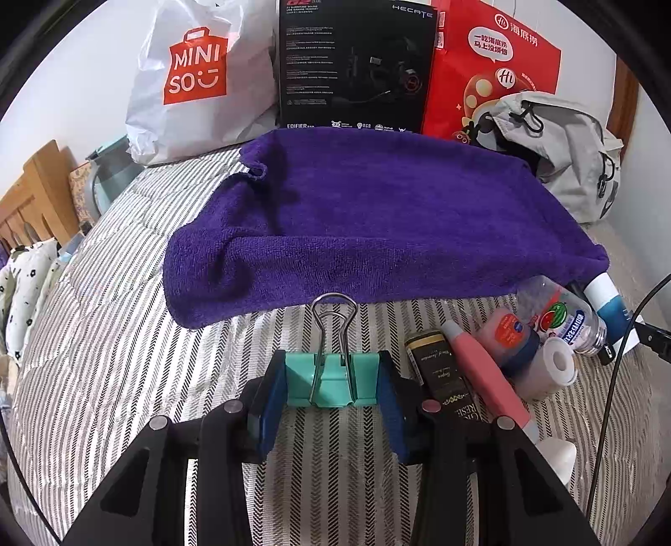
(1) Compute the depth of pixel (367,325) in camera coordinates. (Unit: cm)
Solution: 14.2 centimetres.
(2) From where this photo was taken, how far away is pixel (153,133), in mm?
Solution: 241 millimetres.
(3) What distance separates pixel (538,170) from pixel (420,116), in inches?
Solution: 7.7 inches.
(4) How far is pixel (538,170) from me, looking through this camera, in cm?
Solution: 25.4 centimetres.
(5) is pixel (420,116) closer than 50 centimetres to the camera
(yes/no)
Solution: Yes.
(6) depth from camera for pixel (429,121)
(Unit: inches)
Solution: 11.8 inches.
